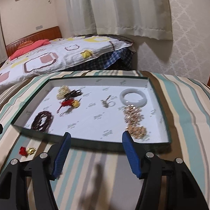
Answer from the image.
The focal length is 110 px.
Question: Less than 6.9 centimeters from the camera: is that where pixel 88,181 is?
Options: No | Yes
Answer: No

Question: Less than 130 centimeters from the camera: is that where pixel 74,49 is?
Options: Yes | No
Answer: Yes

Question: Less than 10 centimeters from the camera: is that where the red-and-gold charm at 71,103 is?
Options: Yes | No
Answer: No

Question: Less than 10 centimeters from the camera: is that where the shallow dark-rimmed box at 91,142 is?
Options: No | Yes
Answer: No

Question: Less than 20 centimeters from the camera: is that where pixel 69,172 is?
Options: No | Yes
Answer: Yes

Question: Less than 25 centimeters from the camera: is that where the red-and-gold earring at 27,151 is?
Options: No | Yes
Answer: Yes

